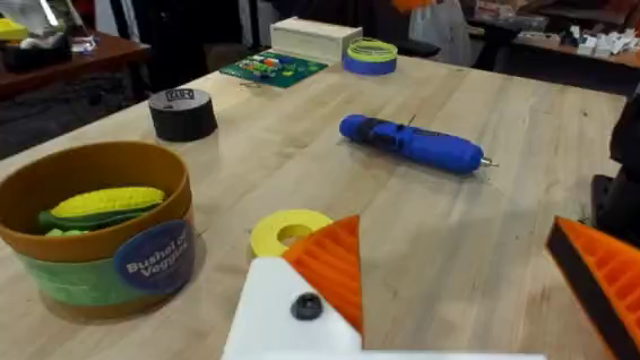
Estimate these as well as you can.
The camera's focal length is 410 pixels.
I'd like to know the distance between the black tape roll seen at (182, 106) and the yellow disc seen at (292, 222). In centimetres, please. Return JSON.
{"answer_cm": 27.8}

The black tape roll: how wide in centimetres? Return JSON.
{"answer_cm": 7.9}

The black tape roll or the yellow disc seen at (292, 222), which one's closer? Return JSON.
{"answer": "yellow disc"}

